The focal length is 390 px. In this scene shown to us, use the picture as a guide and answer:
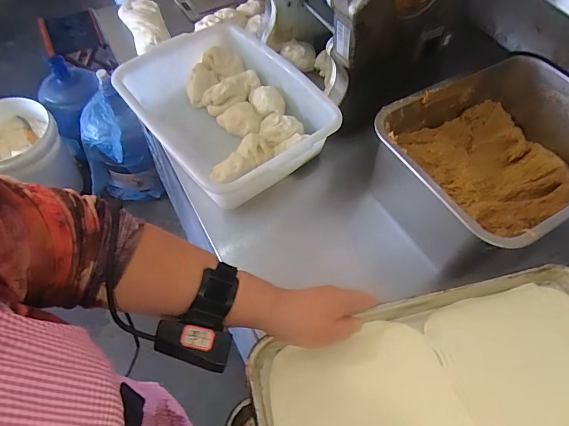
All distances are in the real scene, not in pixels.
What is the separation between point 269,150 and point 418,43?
1.006 feet

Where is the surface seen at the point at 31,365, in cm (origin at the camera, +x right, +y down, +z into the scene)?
(-14.7, 8.9, 22.5)

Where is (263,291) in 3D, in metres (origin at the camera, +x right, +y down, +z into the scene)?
(-0.022, 0.077, 0.388)

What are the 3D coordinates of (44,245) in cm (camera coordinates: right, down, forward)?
(-17.6, 2.4, 28.4)

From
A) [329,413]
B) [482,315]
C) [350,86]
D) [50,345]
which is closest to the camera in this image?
[50,345]

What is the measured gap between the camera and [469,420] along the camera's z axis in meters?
0.404

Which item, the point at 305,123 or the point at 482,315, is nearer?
the point at 482,315

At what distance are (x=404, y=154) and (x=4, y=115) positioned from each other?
4.582 ft

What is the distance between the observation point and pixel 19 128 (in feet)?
4.429

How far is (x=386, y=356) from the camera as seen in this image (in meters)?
0.426

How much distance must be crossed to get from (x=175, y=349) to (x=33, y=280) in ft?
0.445

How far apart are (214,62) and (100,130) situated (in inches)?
26.56

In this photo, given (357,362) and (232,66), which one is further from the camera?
(232,66)

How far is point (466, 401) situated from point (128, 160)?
122.2cm

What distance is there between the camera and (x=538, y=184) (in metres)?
0.661

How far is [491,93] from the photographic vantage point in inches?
29.05

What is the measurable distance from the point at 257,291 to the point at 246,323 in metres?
0.035

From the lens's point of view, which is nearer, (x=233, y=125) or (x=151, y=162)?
(x=233, y=125)

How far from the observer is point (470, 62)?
819 millimetres

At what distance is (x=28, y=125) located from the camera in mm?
1350

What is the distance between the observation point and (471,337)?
0.448m

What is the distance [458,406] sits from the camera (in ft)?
1.343

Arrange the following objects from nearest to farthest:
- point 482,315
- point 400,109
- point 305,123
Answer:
1. point 482,315
2. point 400,109
3. point 305,123
